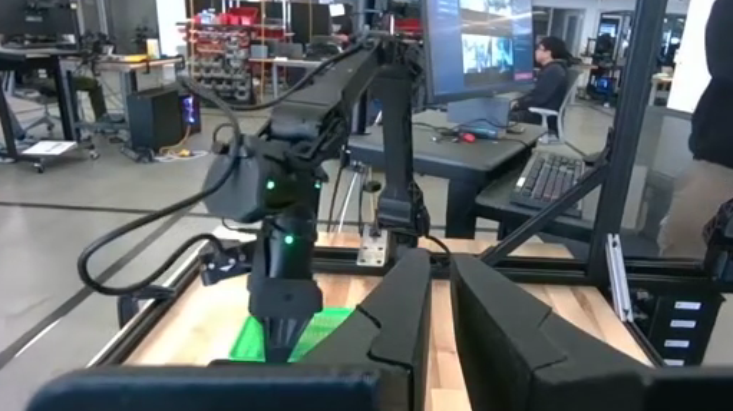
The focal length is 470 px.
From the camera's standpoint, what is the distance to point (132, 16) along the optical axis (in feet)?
11.42

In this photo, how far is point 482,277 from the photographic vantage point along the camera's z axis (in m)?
0.09

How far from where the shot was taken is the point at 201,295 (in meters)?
0.70

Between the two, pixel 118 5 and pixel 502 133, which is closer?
pixel 502 133

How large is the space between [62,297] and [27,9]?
5.567 feet

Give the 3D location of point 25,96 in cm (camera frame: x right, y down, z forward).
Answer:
(-189.5, -61.0, 268.0)

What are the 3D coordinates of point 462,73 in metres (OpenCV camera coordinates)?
(0.198, -0.271, 0.934)

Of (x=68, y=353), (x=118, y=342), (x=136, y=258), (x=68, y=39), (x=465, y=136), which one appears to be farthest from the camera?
(x=68, y=39)

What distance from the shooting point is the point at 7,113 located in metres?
2.61

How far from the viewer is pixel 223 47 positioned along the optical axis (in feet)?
11.38

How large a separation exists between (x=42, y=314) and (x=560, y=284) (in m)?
1.60

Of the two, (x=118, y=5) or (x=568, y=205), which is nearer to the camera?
(x=568, y=205)

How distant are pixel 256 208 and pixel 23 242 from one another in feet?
6.54

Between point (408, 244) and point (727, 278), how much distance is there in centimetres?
53.2

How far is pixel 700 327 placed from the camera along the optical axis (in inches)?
29.38

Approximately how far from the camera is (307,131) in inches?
17.04

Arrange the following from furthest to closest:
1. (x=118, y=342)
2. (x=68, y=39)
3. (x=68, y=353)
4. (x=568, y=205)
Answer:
1. (x=68, y=39)
2. (x=68, y=353)
3. (x=568, y=205)
4. (x=118, y=342)

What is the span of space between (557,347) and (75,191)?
9.006 feet

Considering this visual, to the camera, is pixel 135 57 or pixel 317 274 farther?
pixel 135 57

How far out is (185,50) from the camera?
3.46 metres

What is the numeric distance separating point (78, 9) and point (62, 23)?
0.13 meters

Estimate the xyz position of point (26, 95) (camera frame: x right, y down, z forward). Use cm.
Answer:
(-189.3, -62.0, 268.8)

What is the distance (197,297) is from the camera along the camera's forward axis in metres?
0.70
